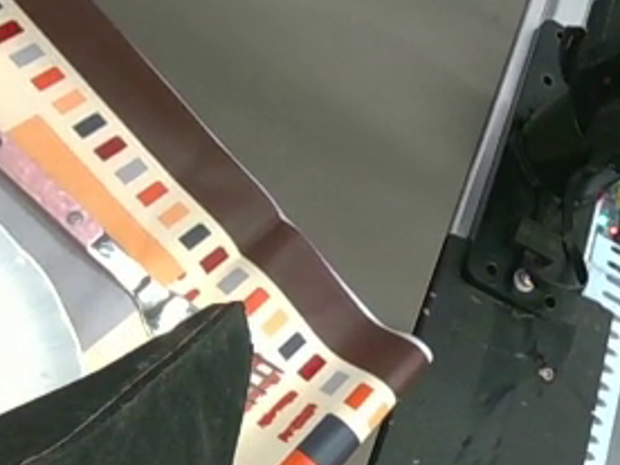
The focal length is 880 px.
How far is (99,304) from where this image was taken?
1.301ft

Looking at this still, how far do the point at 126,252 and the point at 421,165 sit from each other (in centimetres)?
17.1

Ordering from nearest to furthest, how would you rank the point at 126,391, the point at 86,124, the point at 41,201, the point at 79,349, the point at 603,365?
the point at 126,391, the point at 79,349, the point at 41,201, the point at 86,124, the point at 603,365

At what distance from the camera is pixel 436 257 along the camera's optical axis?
473 millimetres

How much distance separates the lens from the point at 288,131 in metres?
0.46

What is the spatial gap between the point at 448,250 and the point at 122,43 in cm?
19.7

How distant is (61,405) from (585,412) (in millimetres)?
413

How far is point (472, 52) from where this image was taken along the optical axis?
53.1 centimetres

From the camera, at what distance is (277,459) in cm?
39.2

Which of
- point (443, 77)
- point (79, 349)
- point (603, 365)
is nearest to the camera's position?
point (79, 349)

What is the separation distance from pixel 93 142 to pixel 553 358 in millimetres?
261

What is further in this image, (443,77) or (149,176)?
(443,77)

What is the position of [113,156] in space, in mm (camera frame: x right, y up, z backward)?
(-88, 35, -423)

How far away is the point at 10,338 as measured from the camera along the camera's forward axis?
34.9 cm

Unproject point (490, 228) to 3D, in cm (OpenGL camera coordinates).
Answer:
(10.1, 0.3, -48.1)

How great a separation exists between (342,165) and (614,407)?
0.20 m

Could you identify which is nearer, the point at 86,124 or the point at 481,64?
the point at 86,124

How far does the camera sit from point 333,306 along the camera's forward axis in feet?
1.44

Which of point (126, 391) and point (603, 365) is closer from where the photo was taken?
point (126, 391)

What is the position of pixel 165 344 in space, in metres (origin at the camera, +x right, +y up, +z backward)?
(-0.019, -0.015, -0.126)

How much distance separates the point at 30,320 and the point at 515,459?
24.2cm

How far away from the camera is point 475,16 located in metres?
0.54

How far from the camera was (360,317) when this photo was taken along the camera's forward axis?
44.2 cm
